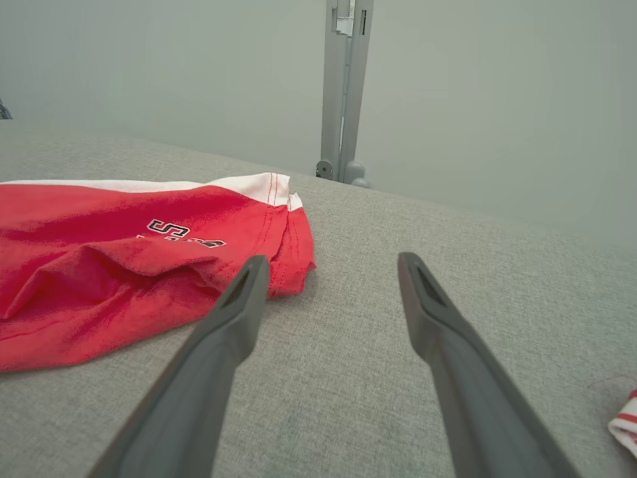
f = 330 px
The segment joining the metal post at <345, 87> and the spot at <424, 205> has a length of 36 cm.
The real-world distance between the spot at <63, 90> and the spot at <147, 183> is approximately 86 cm.
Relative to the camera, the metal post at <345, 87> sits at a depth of 60 cm.
